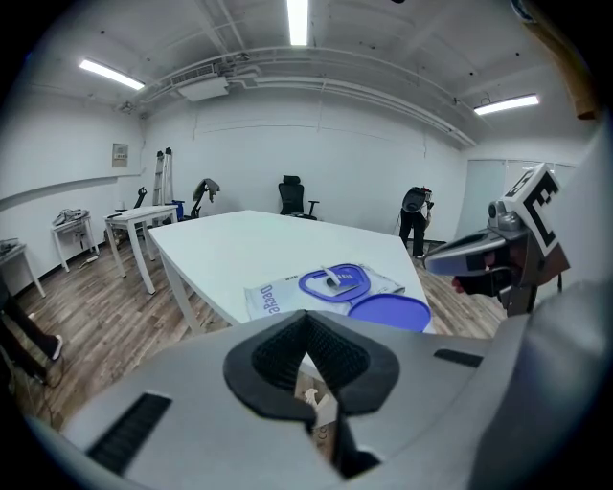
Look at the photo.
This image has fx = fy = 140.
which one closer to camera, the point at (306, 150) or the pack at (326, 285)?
The pack at (326, 285)

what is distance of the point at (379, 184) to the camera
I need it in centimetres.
271.0 centimetres

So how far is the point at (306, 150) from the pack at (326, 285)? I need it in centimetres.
293.8 centimetres

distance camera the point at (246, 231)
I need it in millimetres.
488 millimetres

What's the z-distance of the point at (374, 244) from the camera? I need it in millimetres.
468 millimetres

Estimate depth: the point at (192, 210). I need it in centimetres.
206.8 centimetres

